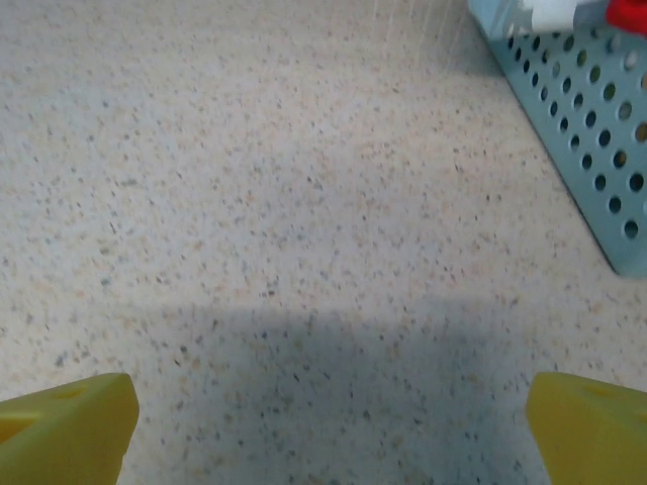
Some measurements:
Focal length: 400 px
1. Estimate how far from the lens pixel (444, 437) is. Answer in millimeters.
approx. 147 millimeters
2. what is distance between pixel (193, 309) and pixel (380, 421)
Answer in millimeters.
approx. 90 millimeters
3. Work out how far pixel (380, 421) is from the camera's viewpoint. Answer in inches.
approx. 5.8 inches
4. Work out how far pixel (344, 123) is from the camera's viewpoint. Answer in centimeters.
approx. 24.9 centimeters
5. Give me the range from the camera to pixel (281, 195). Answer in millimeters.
approx. 211 millimeters
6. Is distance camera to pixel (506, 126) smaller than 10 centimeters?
no
